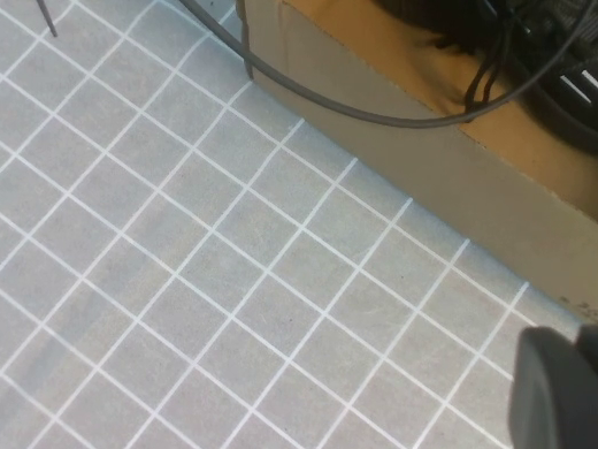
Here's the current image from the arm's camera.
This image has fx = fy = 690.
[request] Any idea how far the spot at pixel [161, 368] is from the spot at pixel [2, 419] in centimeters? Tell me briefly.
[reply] Around 10.2 cm, point to point.
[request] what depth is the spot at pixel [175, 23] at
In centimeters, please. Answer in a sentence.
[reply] I'd estimate 52.5 cm.
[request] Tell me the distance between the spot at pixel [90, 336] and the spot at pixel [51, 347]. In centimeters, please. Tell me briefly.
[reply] About 2.5 cm, straight-line.
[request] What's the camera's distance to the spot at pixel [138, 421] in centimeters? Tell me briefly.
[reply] Approximately 43.7 cm.
